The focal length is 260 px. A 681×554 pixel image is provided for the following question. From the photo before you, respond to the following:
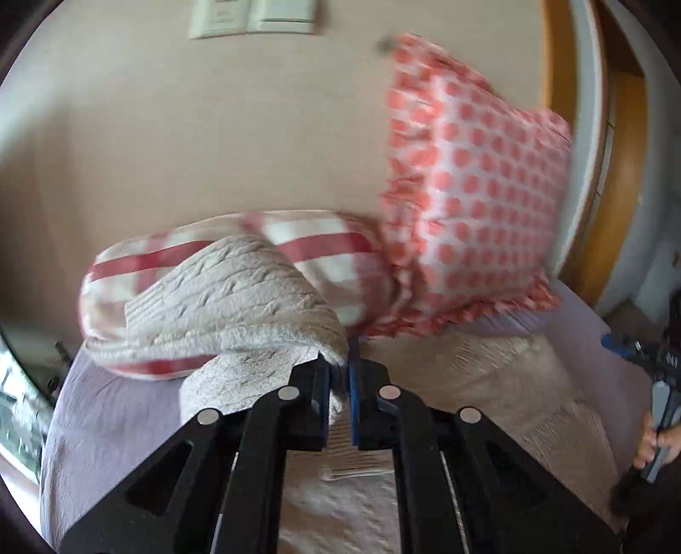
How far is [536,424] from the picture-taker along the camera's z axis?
212 millimetres

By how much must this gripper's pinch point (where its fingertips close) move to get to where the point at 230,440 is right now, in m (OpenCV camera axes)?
(-0.032, 0.013, -0.069)

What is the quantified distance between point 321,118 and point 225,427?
0.40 m

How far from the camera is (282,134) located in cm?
34.1

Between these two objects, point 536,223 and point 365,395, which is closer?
point 365,395

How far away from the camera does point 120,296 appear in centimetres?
21.2

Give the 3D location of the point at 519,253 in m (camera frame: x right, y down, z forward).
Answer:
(0.341, -0.047, 0.410)

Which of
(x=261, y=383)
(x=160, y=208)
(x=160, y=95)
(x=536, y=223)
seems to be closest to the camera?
(x=261, y=383)

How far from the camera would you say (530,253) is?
0.43 metres

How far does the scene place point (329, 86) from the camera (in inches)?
12.17

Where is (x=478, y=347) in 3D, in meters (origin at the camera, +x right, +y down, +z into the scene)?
(0.191, 0.095, 0.315)

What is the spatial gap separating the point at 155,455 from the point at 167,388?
227 millimetres

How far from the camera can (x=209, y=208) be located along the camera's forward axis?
0.36 m

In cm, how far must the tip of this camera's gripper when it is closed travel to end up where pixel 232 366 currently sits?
6.2

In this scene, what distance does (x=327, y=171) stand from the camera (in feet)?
1.27

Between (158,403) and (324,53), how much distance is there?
19.28 inches

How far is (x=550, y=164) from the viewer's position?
13.08 inches

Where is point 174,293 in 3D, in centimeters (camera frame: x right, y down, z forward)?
(-9.6, 0.9, 13.1)

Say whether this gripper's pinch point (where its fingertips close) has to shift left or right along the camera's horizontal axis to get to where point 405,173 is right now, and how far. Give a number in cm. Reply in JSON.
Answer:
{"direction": "right", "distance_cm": 9.5}

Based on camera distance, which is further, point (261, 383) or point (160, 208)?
point (160, 208)

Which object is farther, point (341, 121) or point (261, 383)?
point (341, 121)

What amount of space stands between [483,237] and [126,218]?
0.59 m

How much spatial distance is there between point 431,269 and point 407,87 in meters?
0.27

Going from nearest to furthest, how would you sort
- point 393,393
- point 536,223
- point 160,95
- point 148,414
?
point 393,393
point 148,414
point 160,95
point 536,223

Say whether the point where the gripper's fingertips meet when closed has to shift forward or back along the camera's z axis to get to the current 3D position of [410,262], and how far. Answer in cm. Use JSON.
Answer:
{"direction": "forward", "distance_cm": 22.8}

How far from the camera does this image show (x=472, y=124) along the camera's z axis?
284mm

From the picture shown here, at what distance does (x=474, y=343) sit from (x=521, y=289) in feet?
0.84
